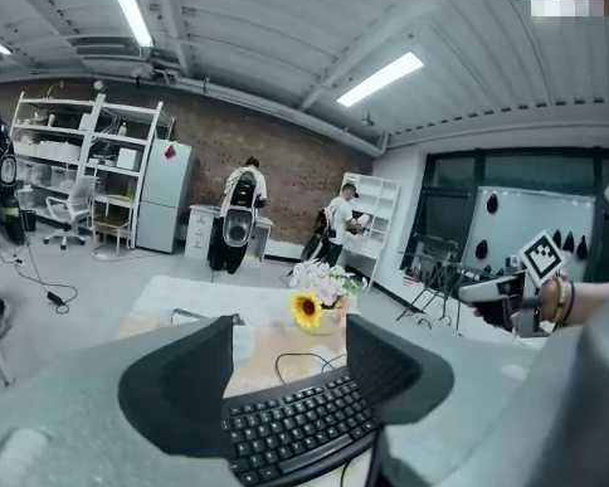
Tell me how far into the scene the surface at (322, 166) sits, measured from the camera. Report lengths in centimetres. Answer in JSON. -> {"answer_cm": 336.0}
